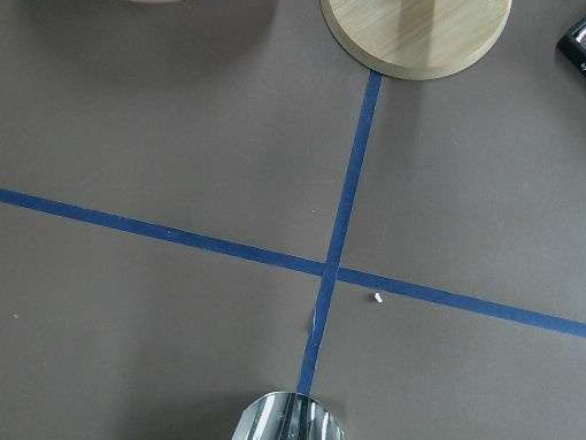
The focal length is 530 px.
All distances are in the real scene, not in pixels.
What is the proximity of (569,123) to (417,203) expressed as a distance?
0.135m

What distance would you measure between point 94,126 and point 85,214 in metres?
0.067

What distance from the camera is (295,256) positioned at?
1.292ft

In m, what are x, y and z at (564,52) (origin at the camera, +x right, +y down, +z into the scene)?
(0.212, -0.131, 0.403)

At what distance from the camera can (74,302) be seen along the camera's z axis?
1.293 feet

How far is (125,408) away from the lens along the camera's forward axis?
1.263 ft

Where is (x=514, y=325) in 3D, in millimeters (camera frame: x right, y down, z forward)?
(162, 77, 384)

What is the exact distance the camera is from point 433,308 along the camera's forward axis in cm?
38.7

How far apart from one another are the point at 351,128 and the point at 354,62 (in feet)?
0.173

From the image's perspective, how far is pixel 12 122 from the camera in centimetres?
41.1

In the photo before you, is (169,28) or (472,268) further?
(169,28)

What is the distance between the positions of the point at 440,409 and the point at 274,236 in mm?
173

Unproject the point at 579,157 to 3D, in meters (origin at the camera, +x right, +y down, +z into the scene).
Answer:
(0.219, -0.047, 0.397)

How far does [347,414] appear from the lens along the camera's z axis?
1.249 ft

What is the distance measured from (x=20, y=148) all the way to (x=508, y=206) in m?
0.371

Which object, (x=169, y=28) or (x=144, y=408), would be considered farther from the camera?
(x=169, y=28)

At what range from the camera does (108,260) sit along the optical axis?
397 millimetres

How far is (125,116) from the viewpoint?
1.342 feet

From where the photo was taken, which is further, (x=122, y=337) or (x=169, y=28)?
(x=169, y=28)

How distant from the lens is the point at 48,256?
39.8 cm

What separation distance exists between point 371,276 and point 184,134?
177mm
